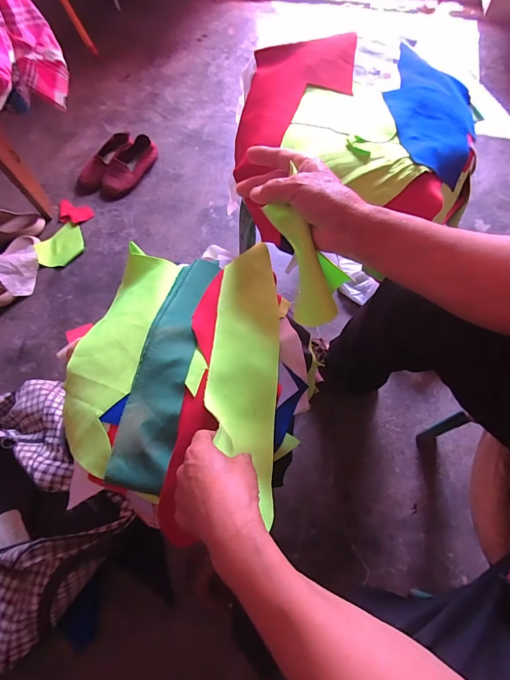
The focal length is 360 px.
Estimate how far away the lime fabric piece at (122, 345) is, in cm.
49.1
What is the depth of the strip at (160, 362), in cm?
46.5
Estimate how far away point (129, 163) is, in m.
0.999
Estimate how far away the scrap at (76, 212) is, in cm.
100.5
